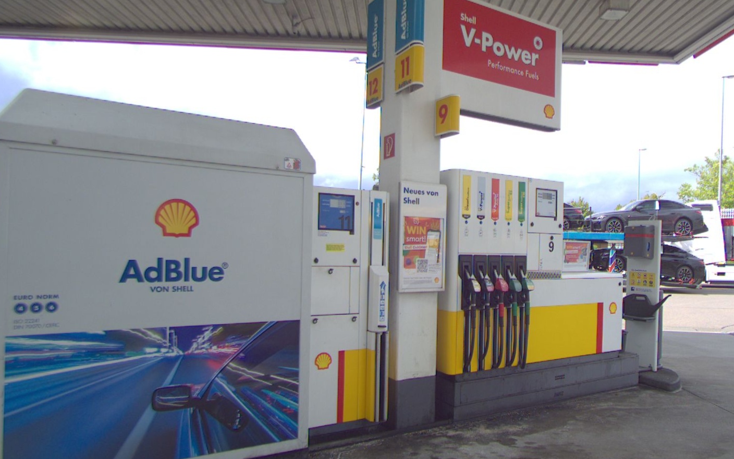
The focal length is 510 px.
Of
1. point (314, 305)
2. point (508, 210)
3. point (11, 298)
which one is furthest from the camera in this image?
point (508, 210)

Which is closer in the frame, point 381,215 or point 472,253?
point 381,215

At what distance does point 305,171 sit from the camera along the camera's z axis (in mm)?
3698

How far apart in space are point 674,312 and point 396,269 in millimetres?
11164

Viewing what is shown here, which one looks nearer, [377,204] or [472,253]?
[377,204]

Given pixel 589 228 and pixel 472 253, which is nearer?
pixel 472 253

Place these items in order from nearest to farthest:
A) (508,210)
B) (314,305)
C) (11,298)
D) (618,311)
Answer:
1. (11,298)
2. (314,305)
3. (508,210)
4. (618,311)

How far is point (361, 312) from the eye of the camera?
401cm

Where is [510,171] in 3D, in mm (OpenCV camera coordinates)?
(1330, -515, 4659)

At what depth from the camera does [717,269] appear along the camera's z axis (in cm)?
2193

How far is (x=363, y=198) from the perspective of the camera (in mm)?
4087

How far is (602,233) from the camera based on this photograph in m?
19.5

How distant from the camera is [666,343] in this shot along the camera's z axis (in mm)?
7945

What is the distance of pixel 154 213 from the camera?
10.7 ft

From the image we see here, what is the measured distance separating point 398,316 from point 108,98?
2.45 meters

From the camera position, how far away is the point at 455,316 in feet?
14.2

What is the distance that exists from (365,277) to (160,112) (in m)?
1.76

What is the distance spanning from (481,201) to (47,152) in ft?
10.3

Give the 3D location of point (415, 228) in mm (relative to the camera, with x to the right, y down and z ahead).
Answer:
(406, -9, 4228)

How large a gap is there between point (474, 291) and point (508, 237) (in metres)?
0.68

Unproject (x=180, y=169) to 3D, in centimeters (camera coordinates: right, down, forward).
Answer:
(-113, -35, 330)

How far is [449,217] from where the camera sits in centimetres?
436

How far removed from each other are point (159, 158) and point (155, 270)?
2.15 ft
